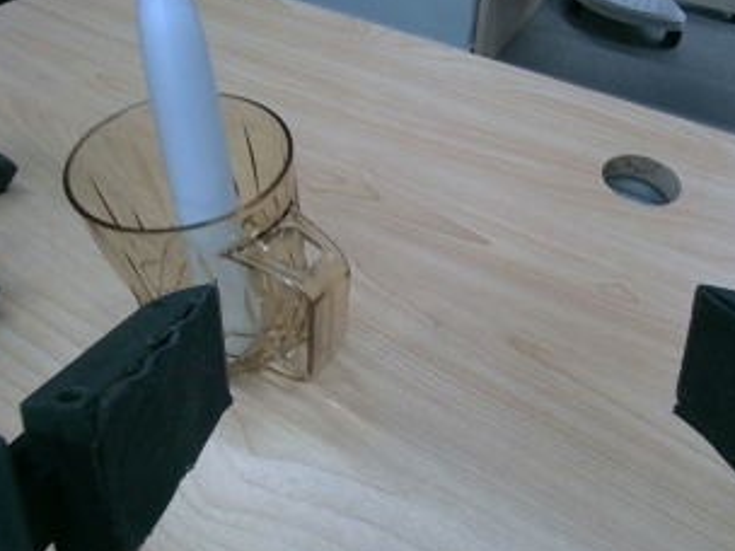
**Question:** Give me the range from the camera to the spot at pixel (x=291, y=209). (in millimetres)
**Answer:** About 193 millimetres from the camera.

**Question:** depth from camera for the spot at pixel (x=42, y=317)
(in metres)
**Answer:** It's roughly 0.270 metres from the lens.

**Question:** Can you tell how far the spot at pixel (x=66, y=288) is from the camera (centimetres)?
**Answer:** Its depth is about 28.1 centimetres.

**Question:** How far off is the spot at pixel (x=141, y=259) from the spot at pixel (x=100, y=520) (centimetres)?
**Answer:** The distance is about 12.5 centimetres.

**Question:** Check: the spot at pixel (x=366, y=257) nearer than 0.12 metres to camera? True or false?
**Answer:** false

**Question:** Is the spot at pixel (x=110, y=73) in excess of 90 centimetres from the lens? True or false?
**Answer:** false

